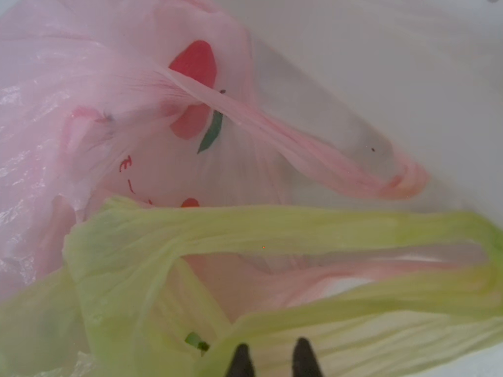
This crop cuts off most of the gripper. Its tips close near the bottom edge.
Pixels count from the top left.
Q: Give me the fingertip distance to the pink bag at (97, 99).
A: 19.0 cm.
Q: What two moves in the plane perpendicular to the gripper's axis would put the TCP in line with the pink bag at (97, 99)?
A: Left 11.1 cm; up 2.8 cm.
